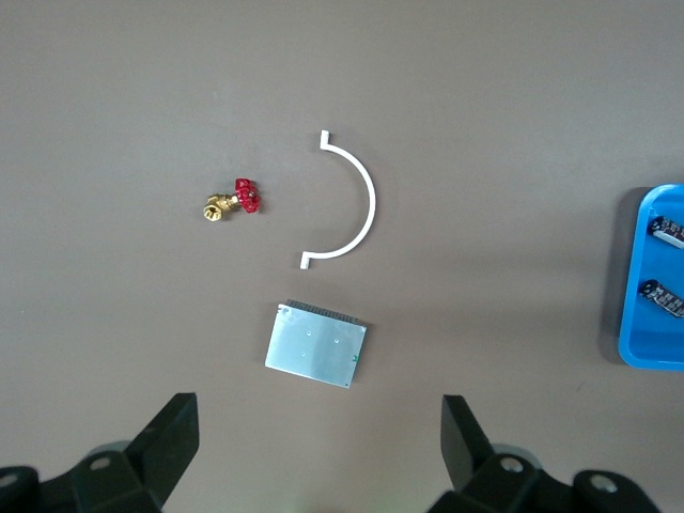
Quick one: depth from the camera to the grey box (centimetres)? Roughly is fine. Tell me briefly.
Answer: 60 centimeters from the camera.
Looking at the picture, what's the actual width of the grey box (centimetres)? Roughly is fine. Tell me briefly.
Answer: 13 centimeters
